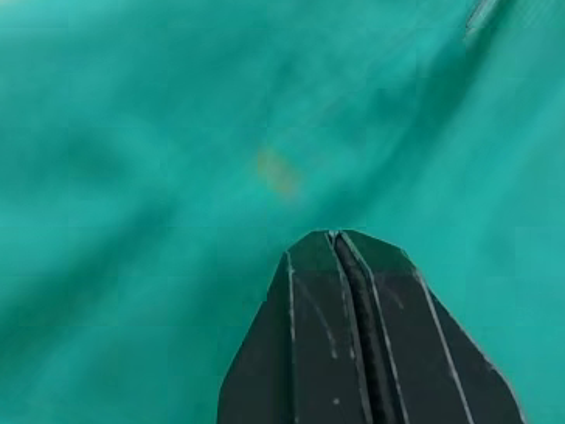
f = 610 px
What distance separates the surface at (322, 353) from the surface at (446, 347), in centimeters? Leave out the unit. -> 1.4
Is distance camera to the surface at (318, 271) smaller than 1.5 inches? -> No.
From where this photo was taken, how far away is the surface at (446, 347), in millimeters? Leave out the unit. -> 68
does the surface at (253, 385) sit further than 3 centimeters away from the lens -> Yes.
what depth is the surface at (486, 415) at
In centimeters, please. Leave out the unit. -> 6.2
